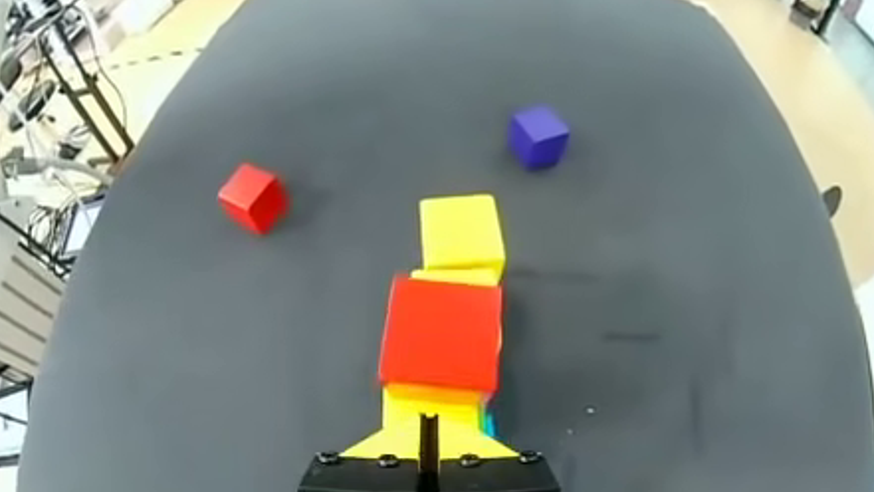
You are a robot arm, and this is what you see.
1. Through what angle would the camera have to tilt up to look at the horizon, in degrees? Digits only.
59
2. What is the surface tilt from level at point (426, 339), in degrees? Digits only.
0
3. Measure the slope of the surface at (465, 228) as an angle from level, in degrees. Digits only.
0
